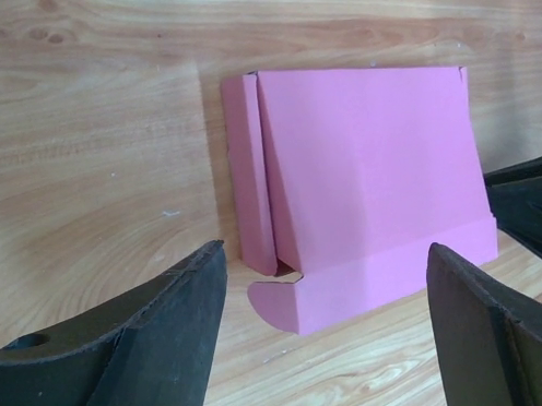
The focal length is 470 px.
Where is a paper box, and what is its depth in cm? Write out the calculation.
Pixel: (366, 188)
Endpoints: (344, 69), (378, 307)
Size in the image = √((378 - 344)² + (307 - 69)²) = 240 px
Physical size ≈ 10.2 cm
Depth = focal length · physical size / size in the image = 470 · 10.2 / 240 = 20.0 cm
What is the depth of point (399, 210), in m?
0.209
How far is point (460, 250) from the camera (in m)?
0.229
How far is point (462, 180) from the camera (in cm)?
23.4
